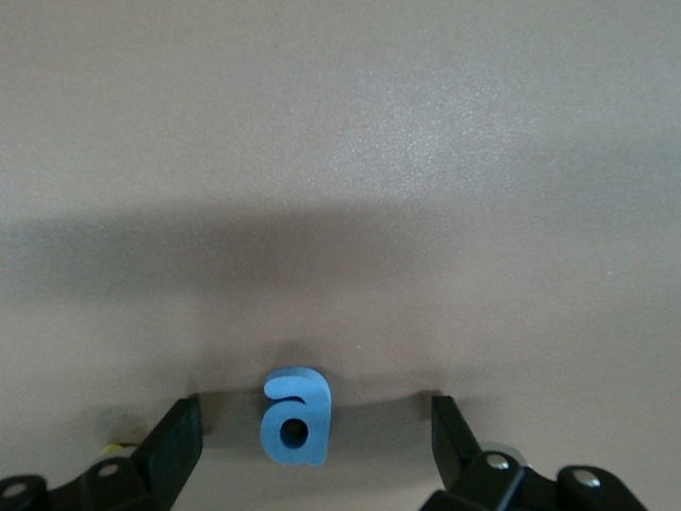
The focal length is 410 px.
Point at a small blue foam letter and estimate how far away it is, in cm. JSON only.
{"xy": [296, 423], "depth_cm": 14.7}
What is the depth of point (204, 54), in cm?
12.8
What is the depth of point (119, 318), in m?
0.139
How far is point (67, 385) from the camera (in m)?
0.142
